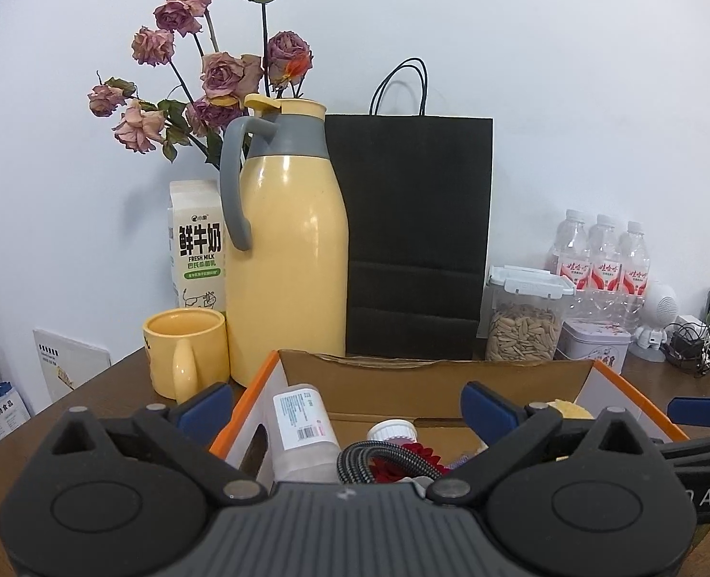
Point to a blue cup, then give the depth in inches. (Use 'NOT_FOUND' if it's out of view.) NOT_FOUND
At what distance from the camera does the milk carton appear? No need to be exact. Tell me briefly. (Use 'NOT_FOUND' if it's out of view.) Its depth is about 17 inches.
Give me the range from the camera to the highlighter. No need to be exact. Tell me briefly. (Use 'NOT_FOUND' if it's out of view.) NOT_FOUND
